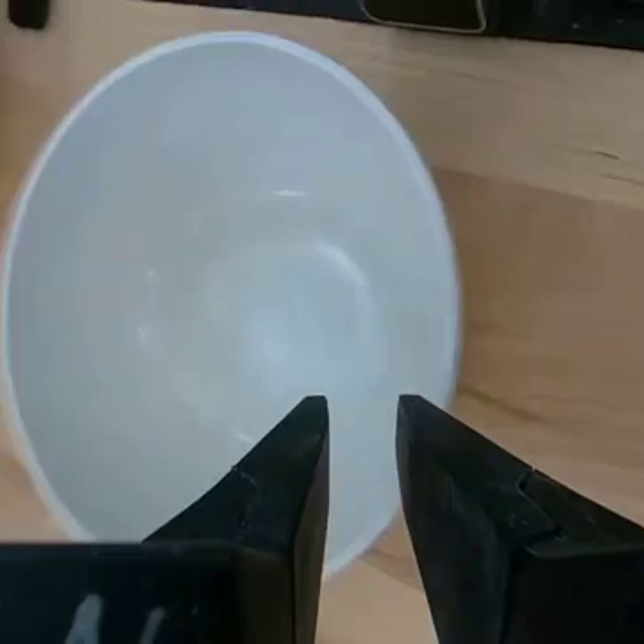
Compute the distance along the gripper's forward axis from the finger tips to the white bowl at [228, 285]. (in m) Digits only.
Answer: 0.108
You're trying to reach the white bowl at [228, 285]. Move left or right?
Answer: left
